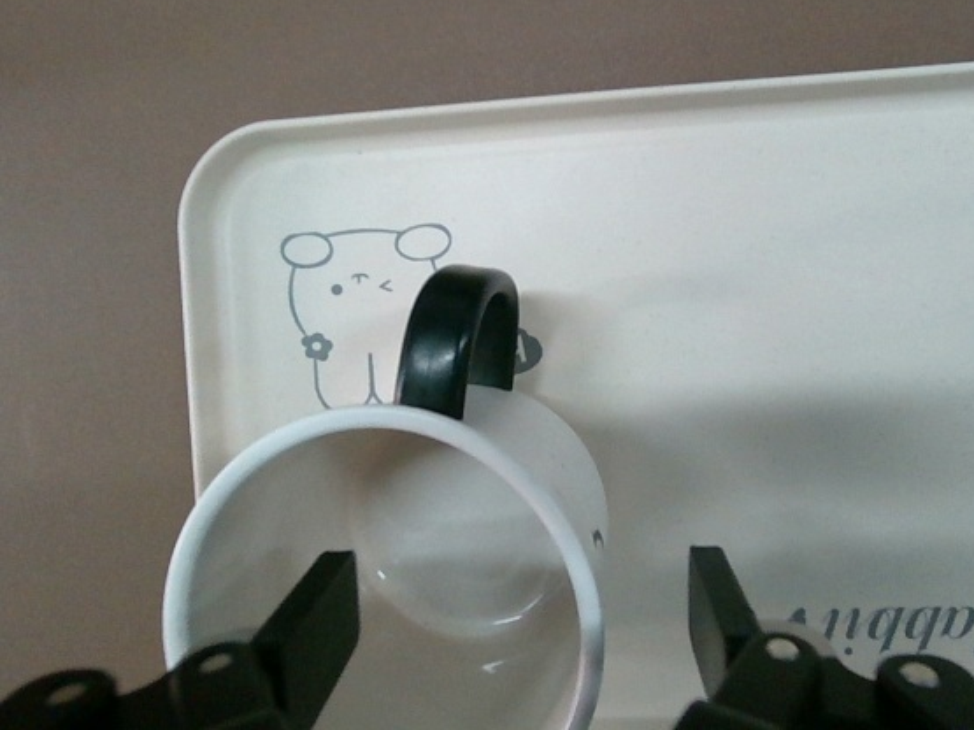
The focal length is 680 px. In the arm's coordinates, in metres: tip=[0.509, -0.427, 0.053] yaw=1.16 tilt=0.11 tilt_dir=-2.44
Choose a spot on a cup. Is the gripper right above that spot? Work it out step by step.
Cup: pixel (462, 493)
Spot straight below the gripper: (554, 499)
Error right in the image ≈ -0.029 m
Error up in the image ≈ 0.002 m
Image right, in the arm's axes = (cos(yaw), sin(yaw)) = (cos(1.16), sin(1.16)) = (0.399, 0.917)
Image up, in the arm's axes = (-sin(yaw), cos(yaw)) = (-0.917, 0.399)
Move = error right * image right + error up * image up = -0.029 * (0.399, 0.917) + 0.002 * (-0.917, 0.399) = (-0.013, -0.026) m
New position = tip + move = (0.509, -0.427) + (-0.013, -0.026) = (0.496, -0.453) m
Length of the move = sqrt((-0.013)^2 + (-0.026)^2) = 0.029 m
Lined up (within 0.02 m)? 0.029 >= 0.02, so no
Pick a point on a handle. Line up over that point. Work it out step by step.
Handle: pixel (462, 330)
Spot straight below the gripper: (554, 499)
Error right in the image ≈ -0.012 m
Error up in the image ≈ 0.059 m
Image right, in the arm's axes = (cos(yaw), sin(yaw)) = (cos(1.16), sin(1.16)) = (0.399, 0.917)
Image up, in the arm's axes = (-sin(yaw), cos(yaw)) = (-0.917, 0.399)
Move = error right * image right + error up * image up = -0.012 * (0.399, 0.917) + 0.059 * (-0.917, 0.399) = (-0.059, 0.013) m
New position = tip + move = (0.509, -0.427) + (-0.059, 0.013) = (0.450, -0.414) m
Length of the move = sqrt((-0.059)^2 + 0.013^2) = 0.060 m
Lined up to begin with (within 0.02 m)? 0.060 >= 0.02, so no
